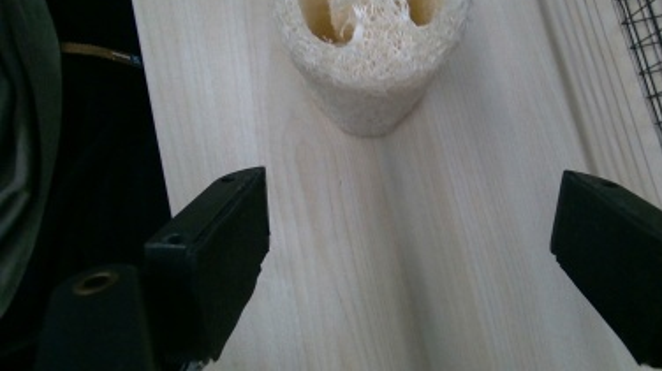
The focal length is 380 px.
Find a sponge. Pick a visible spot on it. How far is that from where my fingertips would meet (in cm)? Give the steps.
Where the fingertips would meet: at (402, 189), depth ~ 11.2 cm
Sponge: at (370, 32), depth ~ 11.5 cm
Forward = object depth - fingertip depth = 11.5 - 11.2 = 0.3 cm
Right of the fingertips ~ -0.9 cm
Down from the fingertips ~ -4.7 cm
Straight-line distance = sqrt(forward**2 + right**2 + down**2) = sqrt(0.3**2 + (-0.9)**2 + (-4.7)**2) = 4.8 cm
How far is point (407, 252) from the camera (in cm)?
18.5
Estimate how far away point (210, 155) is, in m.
0.192
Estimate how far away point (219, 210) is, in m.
0.076
